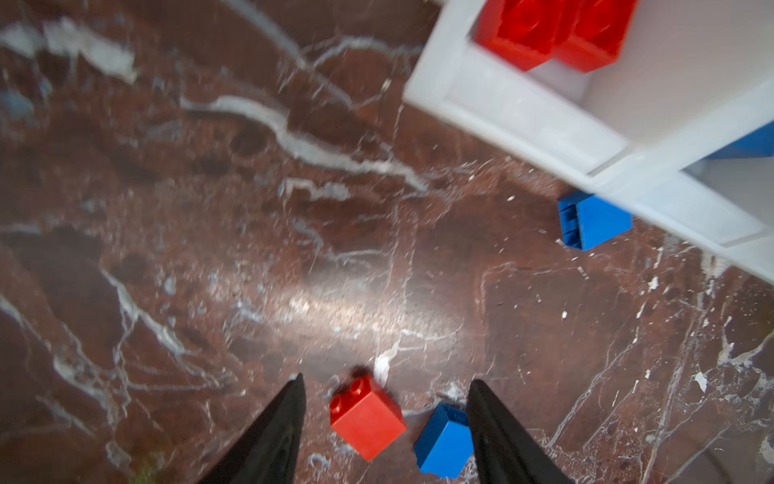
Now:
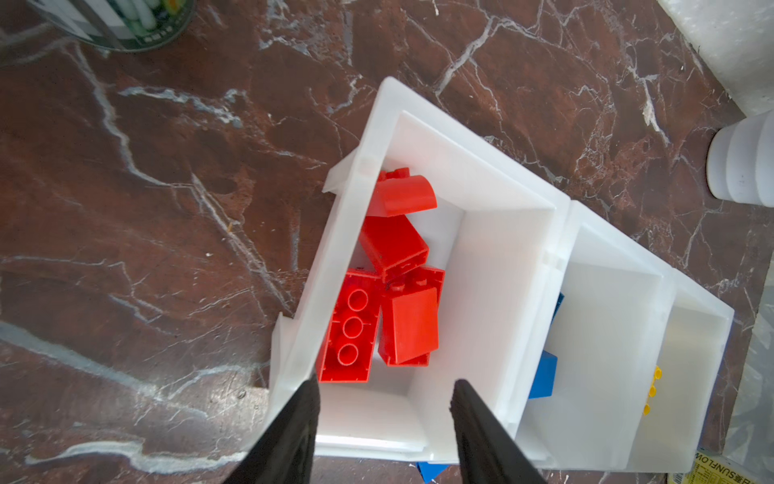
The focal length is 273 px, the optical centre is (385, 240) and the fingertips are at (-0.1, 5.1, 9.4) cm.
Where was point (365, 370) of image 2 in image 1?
[548, 43]
